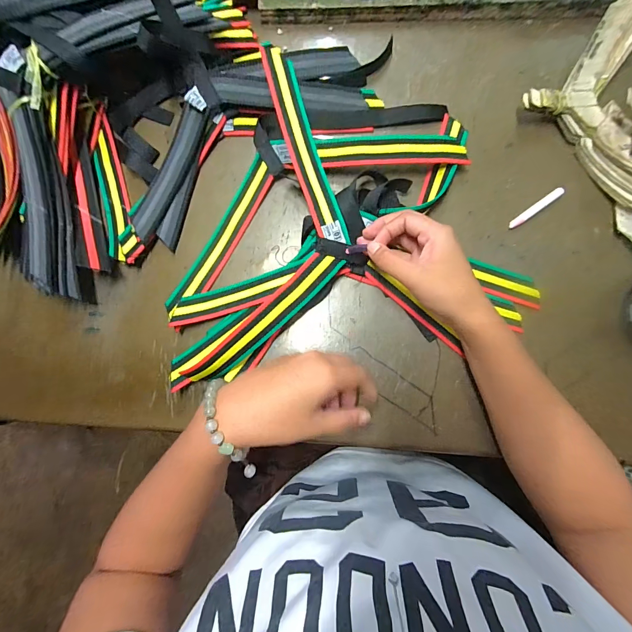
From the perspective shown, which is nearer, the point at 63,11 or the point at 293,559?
the point at 293,559

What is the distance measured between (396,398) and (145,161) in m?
0.378

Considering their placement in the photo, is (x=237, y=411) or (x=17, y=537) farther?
(x=17, y=537)

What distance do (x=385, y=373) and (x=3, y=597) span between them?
1755 mm

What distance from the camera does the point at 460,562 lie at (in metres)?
0.213

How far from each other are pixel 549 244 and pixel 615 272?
0.069m

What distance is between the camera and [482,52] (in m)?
0.366

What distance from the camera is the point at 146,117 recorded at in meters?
0.383

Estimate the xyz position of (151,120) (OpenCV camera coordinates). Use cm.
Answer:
(-19.2, -22.9, 38.3)

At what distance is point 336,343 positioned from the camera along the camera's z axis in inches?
13.67

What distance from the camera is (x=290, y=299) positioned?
322 mm

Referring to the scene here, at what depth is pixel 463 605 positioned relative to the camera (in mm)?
188

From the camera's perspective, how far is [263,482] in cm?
44.0

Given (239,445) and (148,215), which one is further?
(148,215)

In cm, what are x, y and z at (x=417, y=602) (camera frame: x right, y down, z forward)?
(6.2, 17.4, 19.9)

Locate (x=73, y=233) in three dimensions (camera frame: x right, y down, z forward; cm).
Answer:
(-25.8, -8.8, 34.8)

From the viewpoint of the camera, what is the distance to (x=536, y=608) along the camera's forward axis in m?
0.190

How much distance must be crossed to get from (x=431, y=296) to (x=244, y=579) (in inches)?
9.65

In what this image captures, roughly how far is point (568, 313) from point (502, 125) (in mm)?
214

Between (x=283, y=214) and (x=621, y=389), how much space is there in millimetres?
389

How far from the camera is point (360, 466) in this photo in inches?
15.83

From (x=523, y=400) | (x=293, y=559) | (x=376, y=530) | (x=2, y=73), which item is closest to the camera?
(x=293, y=559)

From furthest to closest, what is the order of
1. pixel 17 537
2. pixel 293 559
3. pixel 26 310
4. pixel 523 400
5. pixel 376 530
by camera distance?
pixel 17 537 > pixel 26 310 > pixel 523 400 > pixel 376 530 > pixel 293 559
